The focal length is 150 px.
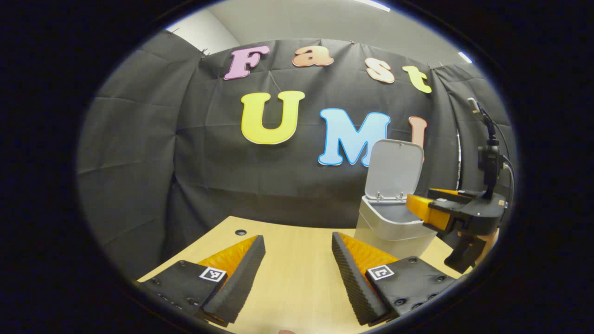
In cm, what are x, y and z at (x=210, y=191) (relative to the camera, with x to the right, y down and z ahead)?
(-53.2, 12.9, 80.9)

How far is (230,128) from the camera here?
74.3 centimetres

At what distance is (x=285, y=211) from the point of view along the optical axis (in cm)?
79.4

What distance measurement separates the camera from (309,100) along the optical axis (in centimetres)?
69.9

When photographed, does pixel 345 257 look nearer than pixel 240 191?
Yes

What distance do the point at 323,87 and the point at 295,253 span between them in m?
0.926

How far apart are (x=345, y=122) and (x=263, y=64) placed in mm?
659

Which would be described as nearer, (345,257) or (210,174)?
(345,257)

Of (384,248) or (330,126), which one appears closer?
(384,248)

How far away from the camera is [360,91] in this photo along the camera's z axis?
63.5 centimetres

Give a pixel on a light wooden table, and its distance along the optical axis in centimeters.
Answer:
(297, 273), 40.8 centimeters

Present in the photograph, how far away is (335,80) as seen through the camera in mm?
652

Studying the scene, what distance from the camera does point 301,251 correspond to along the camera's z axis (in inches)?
21.71

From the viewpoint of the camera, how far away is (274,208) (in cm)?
79.8

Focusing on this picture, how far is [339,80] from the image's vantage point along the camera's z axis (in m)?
0.649

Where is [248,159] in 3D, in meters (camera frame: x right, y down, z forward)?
(-0.255, -0.081, 0.767)

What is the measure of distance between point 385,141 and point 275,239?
64.4cm

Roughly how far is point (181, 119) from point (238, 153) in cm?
56.4
